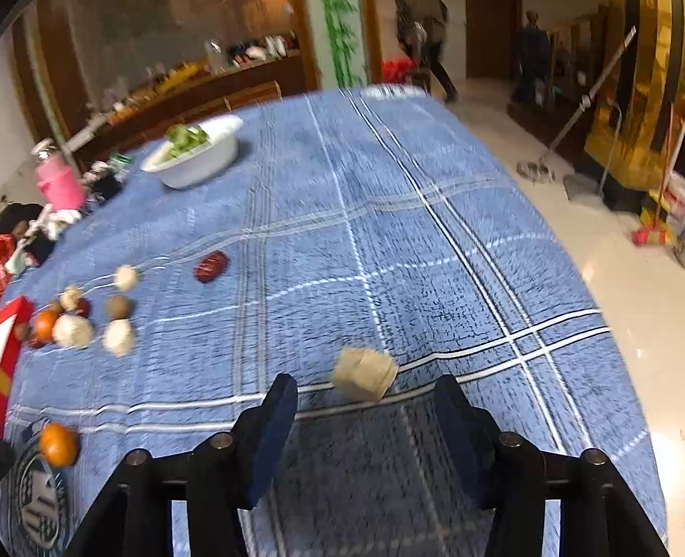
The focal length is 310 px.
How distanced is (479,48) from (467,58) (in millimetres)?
264

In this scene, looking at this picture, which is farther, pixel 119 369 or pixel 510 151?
pixel 510 151

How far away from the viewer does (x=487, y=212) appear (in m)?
0.221

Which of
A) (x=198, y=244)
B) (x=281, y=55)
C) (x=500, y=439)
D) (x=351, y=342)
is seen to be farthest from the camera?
(x=281, y=55)

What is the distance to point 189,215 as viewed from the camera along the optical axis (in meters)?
0.307

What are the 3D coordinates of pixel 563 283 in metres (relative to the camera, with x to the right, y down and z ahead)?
(0.143, 0.001, 0.163)

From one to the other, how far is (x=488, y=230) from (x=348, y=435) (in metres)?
0.169

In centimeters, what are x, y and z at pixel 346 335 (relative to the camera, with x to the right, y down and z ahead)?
(0.2, 3.2, 17.3)

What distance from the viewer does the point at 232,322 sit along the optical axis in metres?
0.195

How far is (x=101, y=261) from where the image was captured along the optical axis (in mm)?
287

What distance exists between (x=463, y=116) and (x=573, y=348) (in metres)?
2.913

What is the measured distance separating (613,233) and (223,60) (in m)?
2.031

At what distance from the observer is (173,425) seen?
148 mm

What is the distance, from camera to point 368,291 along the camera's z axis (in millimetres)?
192

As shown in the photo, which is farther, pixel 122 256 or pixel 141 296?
pixel 122 256

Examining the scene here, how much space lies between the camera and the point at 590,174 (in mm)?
1408

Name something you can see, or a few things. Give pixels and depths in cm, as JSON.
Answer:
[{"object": "pale chunk", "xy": [365, 373], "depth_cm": 13.2}]

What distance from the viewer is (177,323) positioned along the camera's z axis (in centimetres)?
20.2
